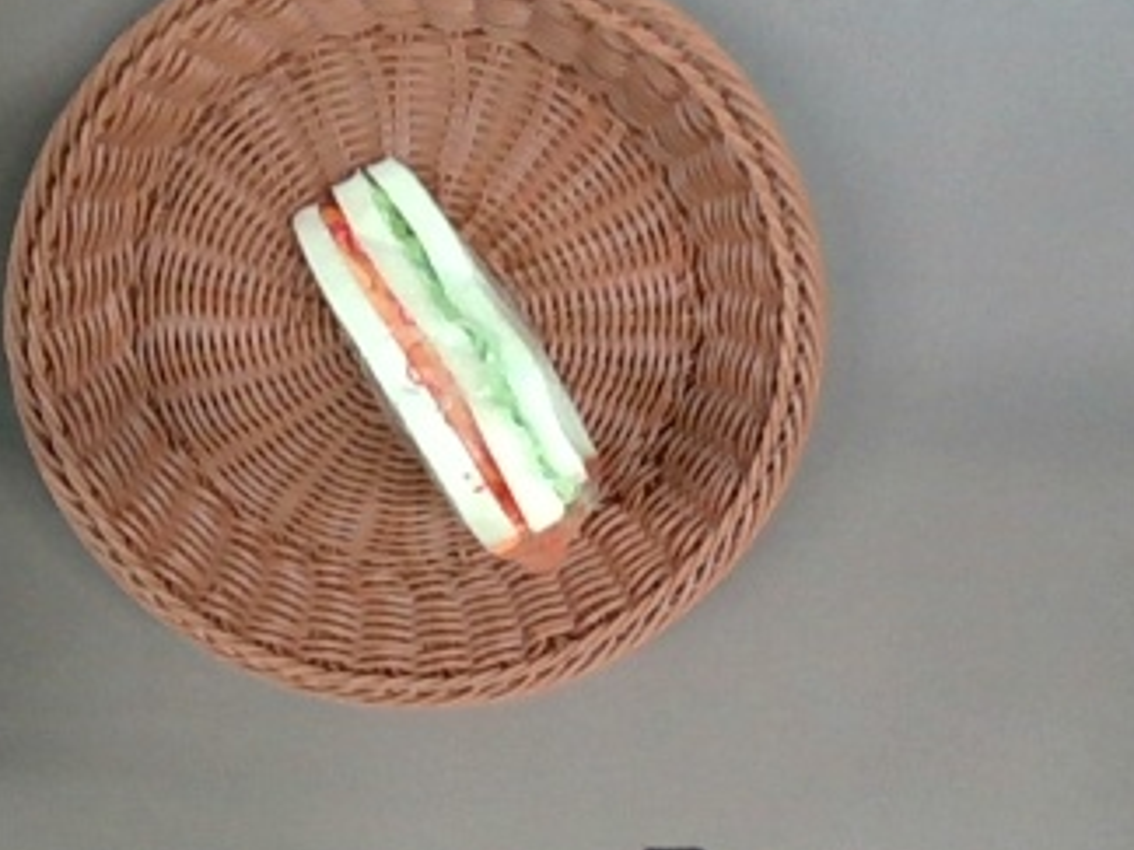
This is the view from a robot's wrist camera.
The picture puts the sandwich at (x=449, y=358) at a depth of four hundred forty-nine millimetres.
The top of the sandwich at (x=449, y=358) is one hundred thirty-two millimetres above the table.
